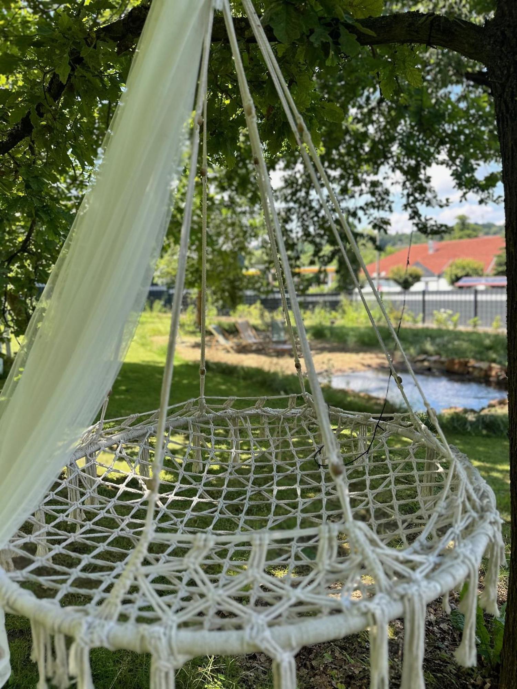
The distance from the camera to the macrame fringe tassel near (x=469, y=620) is 4.6 feet.
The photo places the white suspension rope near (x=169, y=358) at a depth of 4.7 feet.
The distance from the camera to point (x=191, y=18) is 5.1 feet.
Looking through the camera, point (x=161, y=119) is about 5.1 feet away.
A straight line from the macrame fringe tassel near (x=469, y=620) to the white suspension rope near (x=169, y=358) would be 2.2 feet long.
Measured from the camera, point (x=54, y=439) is 5.0 feet away.
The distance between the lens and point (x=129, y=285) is 5.0 feet.
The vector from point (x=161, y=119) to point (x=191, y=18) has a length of 0.6 feet.
